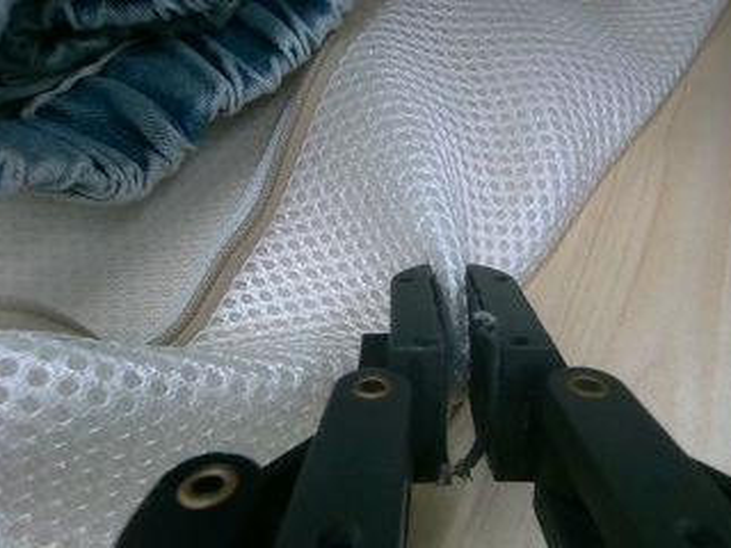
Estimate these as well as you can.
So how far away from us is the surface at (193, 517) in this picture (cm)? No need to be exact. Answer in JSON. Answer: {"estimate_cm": 5}
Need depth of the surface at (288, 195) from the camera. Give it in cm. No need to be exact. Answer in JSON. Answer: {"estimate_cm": 10}
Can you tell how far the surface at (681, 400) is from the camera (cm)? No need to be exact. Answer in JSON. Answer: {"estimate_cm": 11}
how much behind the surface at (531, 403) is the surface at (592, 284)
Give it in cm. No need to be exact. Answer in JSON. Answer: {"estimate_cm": 5}
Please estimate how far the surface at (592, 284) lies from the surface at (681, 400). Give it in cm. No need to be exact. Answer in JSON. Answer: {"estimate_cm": 3}
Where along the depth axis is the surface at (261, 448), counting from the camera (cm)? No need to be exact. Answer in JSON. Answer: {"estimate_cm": 9}
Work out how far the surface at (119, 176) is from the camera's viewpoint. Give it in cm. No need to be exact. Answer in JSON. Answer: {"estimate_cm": 11}
